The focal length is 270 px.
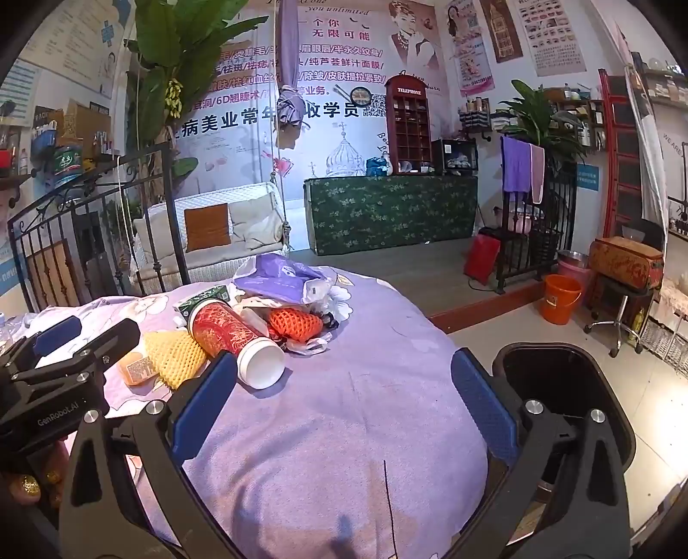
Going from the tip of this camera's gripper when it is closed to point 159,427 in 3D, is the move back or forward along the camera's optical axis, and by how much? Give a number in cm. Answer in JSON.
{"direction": "back", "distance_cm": 7.5}

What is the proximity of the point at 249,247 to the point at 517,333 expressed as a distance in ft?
5.562

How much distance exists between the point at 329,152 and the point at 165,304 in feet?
8.157

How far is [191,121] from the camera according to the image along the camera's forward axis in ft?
6.668

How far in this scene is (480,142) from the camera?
2429 millimetres

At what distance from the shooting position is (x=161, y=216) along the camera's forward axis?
1605 mm

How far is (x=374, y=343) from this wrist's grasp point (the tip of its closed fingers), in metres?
0.247

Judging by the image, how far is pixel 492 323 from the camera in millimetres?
1427

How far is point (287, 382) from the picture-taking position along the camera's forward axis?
0.299m

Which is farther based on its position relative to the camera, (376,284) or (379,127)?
(379,127)

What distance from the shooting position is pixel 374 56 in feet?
7.415

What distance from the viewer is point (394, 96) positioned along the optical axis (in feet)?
7.872

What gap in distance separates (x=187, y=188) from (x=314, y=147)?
1393mm

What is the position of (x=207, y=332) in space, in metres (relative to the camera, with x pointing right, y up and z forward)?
(-0.181, -0.070, 0.309)

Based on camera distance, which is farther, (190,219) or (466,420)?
(190,219)

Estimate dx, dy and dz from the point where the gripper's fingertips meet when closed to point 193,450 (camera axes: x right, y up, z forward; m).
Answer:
(-0.050, -0.019, -0.067)

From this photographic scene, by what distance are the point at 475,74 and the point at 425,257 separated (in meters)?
2.303

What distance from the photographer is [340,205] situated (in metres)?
2.347

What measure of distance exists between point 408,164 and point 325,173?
91.1 centimetres

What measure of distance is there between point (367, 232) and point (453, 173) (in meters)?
1.246

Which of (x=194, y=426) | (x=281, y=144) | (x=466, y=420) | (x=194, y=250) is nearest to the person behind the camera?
(x=194, y=426)

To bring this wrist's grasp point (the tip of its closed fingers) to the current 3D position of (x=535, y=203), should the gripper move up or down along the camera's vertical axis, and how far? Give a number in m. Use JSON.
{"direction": "up", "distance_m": 0.518}

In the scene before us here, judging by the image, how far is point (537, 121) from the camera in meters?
1.403

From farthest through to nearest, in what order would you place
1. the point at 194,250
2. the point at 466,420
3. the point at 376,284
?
the point at 194,250, the point at 376,284, the point at 466,420

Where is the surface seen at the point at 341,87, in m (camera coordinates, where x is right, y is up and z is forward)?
(-0.046, 2.067, 2.325)

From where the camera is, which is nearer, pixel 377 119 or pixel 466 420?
pixel 466 420

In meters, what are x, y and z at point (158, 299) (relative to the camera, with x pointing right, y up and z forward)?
(-0.442, -0.050, 0.511)
